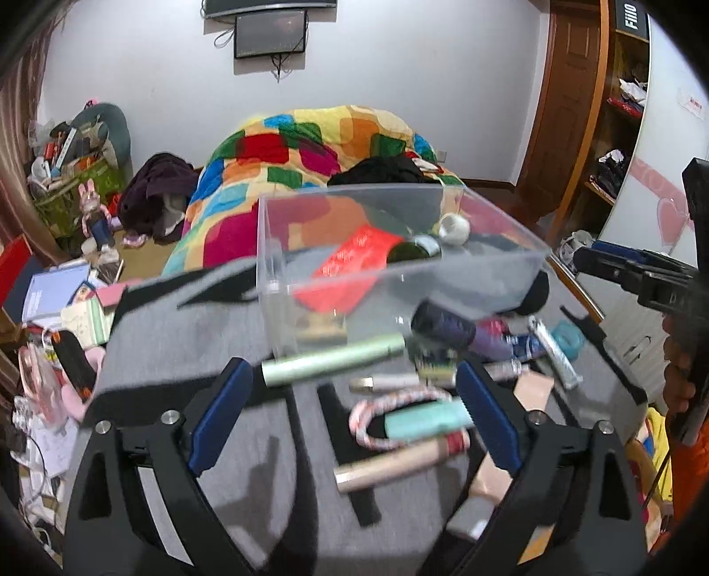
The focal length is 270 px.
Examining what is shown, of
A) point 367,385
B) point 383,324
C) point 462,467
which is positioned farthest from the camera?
point 383,324

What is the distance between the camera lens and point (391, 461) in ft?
0.423

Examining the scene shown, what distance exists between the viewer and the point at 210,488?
0.365 ft

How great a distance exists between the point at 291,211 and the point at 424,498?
0.282m

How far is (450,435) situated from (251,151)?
0.807m

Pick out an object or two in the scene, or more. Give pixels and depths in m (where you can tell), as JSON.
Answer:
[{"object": "grey table", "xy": [177, 355], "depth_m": 0.183}, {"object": "red-and-white cord", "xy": [377, 412]}]

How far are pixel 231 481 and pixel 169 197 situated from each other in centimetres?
88.1

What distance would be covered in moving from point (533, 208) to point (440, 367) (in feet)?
7.885

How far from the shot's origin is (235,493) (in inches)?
4.44

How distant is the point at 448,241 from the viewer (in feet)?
1.085

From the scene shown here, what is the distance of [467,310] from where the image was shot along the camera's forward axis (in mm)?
225

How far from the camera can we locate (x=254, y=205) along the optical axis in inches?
19.63

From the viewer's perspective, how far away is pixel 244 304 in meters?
0.238

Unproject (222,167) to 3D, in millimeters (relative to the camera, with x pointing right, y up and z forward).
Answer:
(-376, 335, 655)

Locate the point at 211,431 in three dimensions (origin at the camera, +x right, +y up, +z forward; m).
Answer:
(-0.044, -0.045, 0.066)

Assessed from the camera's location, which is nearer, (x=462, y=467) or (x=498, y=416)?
(x=498, y=416)

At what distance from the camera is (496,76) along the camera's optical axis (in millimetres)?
1395
